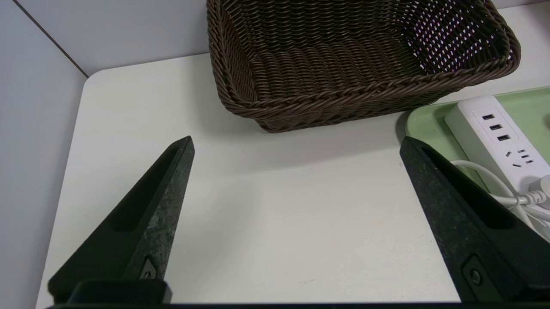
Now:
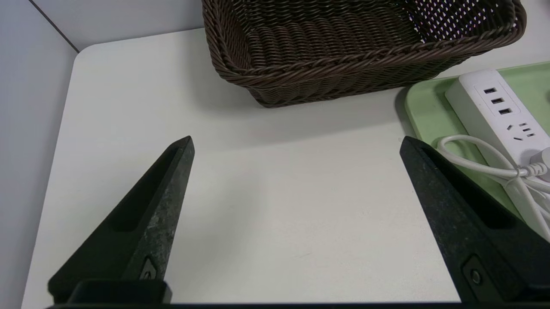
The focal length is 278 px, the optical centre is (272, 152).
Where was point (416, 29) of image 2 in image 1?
[415, 54]
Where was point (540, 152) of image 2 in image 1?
[539, 180]
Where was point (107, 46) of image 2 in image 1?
[115, 71]
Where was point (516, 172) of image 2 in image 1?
[516, 200]
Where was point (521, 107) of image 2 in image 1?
[519, 134]
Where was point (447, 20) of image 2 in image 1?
[444, 48]
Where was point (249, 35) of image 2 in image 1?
[252, 61]
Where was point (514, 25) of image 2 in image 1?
[509, 57]
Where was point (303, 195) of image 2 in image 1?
[306, 221]
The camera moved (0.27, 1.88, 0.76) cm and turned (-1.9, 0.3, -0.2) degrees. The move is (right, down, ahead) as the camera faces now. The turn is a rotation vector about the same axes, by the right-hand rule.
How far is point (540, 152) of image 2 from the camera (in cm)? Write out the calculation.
Match in image 1: (539, 180)
Lens distortion: small
With the camera's turn undone = (539, 180) rotated by (1.9, -0.3, 0.2) degrees = (535, 172)
Disparity in y = 172 - 152 = 20 px
Pixels from centre = 172 - 152 = 20 px
Depth = (focal length * move down - pixels from centre * move ahead) / disparity = (278 * 1.88 - 20 * 0.76) / 20 = (522.64 - 15.2) / 20 = 507.44 / 20 = 25.4 cm
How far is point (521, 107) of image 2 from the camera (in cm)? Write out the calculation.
Match in image 1: (519, 134)
Lens distortion: small
With the camera's turn undone = (519, 134) rotated by (1.9, -0.3, 0.2) degrees = (517, 126)
Disparity in y = 126 - 107 = 19 px
Pixels from centre = 126 - 152 = -26 px
Depth = (focal length * move down - pixels from centre * move ahead) / disparity = (278 * 1.88 - (-26) * 0.76) / 19 = (522.64 - (-19.76)) / 19 = 542.4 / 19 = 28.5 cm
